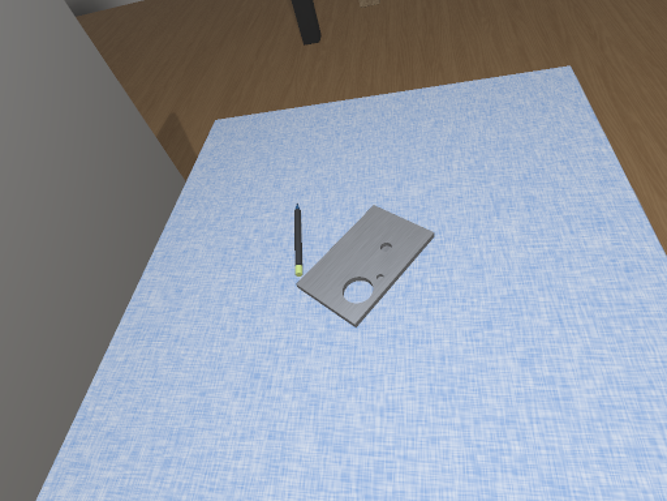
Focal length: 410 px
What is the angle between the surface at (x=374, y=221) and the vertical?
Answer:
90°
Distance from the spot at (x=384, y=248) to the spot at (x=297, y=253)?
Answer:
0.119 m
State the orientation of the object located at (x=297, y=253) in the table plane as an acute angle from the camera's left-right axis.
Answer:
86°
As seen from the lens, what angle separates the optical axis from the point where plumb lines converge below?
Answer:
41°
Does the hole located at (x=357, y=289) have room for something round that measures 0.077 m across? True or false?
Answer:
false
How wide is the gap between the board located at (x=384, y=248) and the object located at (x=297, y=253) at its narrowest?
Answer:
0.007 m
